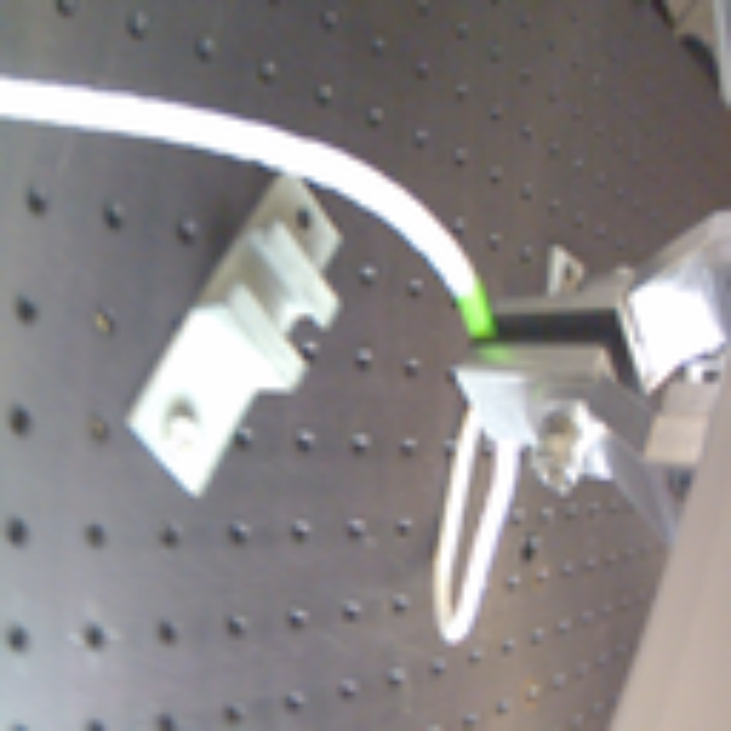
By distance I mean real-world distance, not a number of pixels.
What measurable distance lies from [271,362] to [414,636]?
0.402ft

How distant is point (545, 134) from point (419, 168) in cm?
10.0

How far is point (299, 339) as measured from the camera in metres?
0.215

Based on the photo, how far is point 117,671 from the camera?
17.1 cm

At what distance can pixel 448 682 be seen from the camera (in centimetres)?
25.9

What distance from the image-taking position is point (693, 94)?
1.485 feet

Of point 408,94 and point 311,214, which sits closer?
point 311,214

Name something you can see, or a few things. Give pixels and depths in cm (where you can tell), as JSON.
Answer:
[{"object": "fixture", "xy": [237, 328], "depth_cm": 17.2}, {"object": "cable", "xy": [374, 191]}]

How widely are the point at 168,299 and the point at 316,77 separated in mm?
88

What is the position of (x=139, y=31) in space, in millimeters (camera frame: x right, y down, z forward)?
(-74, -84, 181)

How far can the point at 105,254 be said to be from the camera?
6.79 inches

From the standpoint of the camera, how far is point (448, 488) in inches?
10.17

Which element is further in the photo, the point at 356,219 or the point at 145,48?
the point at 356,219

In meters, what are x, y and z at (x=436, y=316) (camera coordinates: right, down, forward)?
(0.033, -0.015, 0.255)

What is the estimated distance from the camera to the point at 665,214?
1.314ft

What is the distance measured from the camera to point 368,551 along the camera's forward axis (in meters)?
0.232

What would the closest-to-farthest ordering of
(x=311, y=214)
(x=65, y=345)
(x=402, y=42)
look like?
(x=65, y=345), (x=311, y=214), (x=402, y=42)

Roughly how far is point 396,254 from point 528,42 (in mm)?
138
